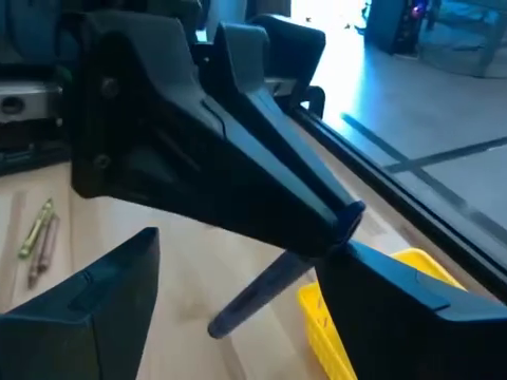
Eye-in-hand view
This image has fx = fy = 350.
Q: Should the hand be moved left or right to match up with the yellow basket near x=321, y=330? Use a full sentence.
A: The lateral correction needed for the yellow basket near x=321, y=330 is to the right.
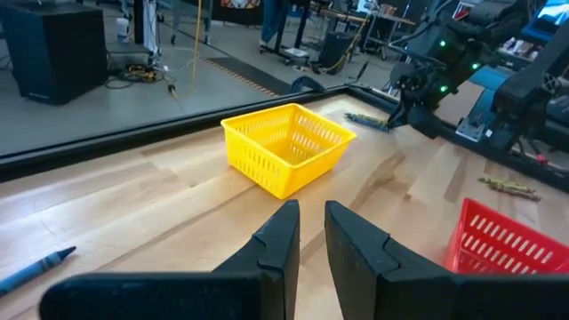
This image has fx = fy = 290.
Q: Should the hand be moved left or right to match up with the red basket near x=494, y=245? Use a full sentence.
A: The lateral correction needed for the red basket near x=494, y=245 is to the right.
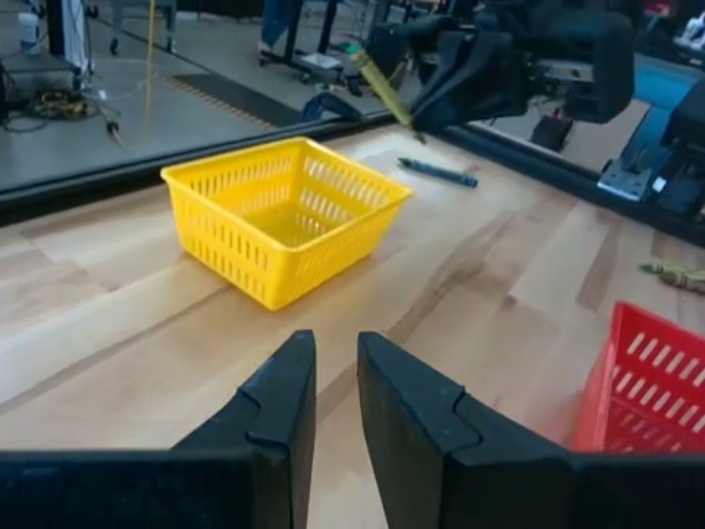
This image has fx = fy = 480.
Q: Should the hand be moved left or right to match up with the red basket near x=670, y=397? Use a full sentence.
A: The lateral correction needed for the red basket near x=670, y=397 is to the right.
